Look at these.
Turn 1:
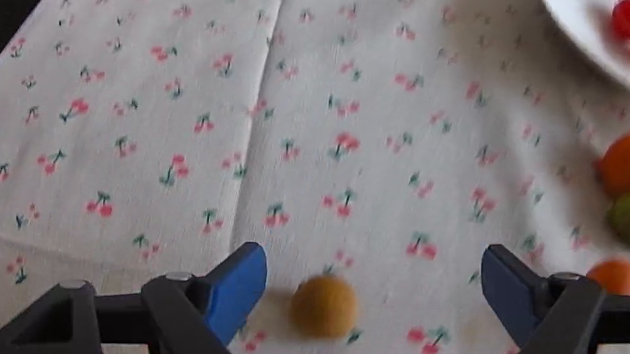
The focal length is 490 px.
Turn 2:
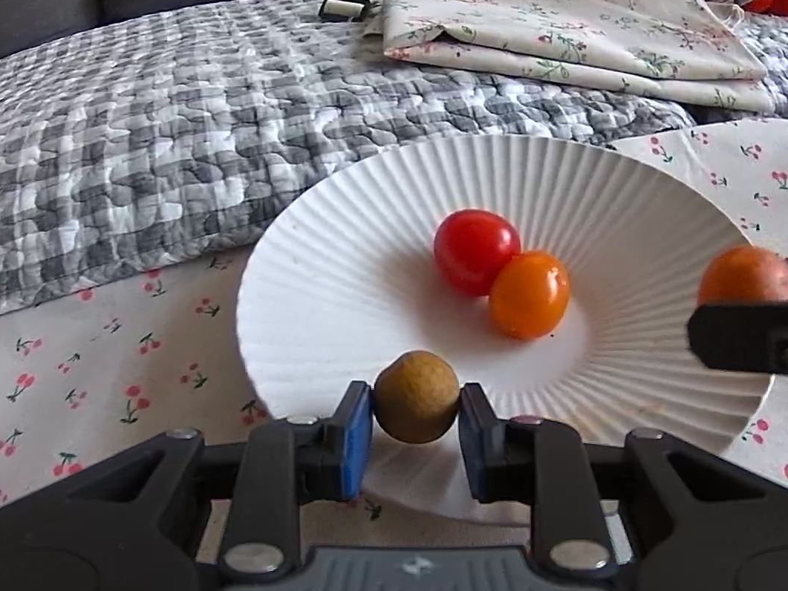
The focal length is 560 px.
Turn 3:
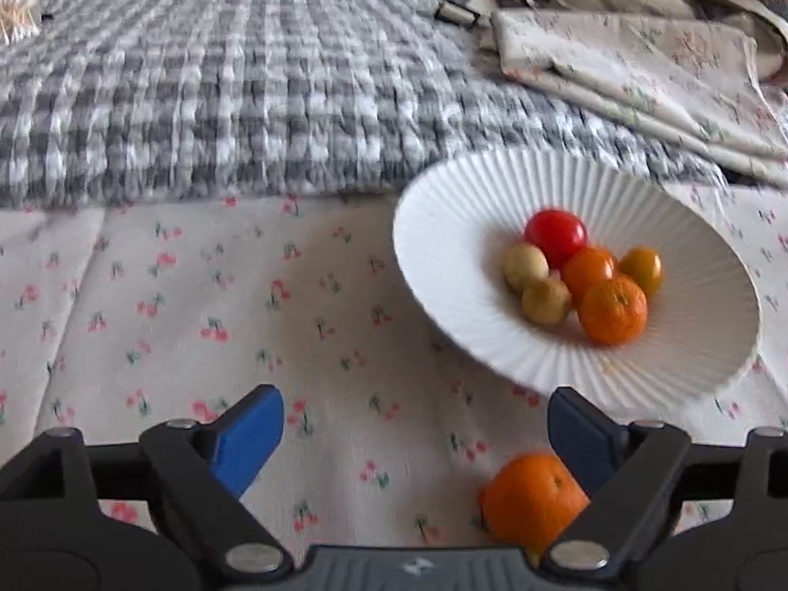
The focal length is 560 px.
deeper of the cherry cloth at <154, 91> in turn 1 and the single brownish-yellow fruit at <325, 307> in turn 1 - The cherry cloth
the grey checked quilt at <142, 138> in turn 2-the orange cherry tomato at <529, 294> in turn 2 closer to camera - The orange cherry tomato
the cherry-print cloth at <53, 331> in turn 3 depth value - 10 inches
